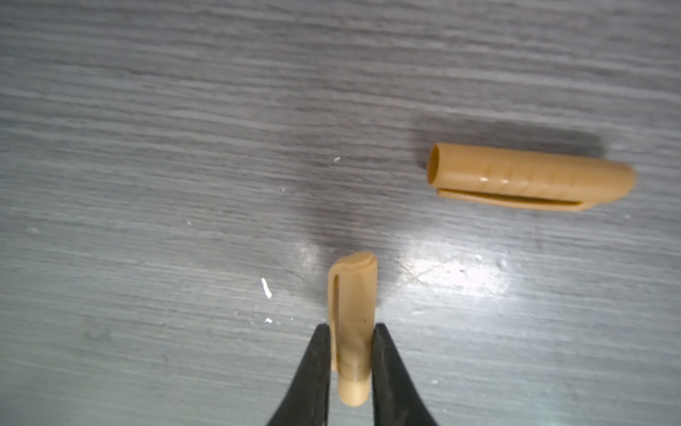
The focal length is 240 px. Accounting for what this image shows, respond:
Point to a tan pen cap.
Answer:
[353, 295]

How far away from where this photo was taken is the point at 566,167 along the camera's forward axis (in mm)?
71

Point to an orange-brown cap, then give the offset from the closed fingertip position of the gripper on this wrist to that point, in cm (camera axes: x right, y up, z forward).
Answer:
(531, 176), offset (5.5, 5.8, -2.3)

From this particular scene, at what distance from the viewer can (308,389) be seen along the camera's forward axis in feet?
0.21

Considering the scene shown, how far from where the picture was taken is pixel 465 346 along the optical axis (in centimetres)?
11.0

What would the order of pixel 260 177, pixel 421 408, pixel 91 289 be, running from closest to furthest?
pixel 421 408, pixel 260 177, pixel 91 289

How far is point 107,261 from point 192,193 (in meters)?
0.06

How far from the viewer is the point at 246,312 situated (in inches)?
4.37

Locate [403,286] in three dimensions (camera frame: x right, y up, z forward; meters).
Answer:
(0.023, -0.033, 0.101)

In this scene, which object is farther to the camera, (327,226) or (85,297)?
(85,297)

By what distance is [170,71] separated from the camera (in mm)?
76

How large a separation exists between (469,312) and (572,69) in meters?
0.09

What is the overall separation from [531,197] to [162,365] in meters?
0.19

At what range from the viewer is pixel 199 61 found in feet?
0.24

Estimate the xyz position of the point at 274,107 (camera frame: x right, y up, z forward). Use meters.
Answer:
(-0.025, 0.030, 0.078)

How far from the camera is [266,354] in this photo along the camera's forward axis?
0.395ft

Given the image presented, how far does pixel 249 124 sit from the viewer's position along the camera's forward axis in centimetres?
8.1

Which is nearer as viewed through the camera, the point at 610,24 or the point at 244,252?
the point at 610,24

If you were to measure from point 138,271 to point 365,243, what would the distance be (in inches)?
4.02
